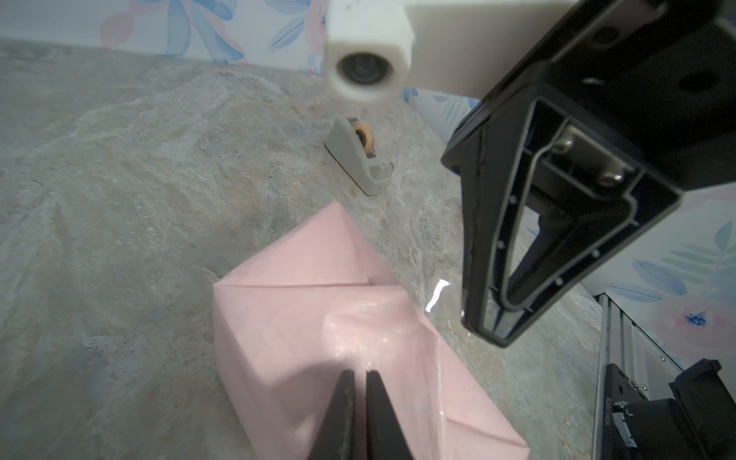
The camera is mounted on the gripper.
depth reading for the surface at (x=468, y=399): 116 mm
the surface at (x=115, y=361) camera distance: 173 mm
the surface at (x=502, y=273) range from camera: 92 mm
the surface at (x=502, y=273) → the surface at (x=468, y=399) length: 61 mm
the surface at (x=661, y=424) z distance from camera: 302 mm
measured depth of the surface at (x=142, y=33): 361 mm
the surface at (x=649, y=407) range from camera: 323 mm
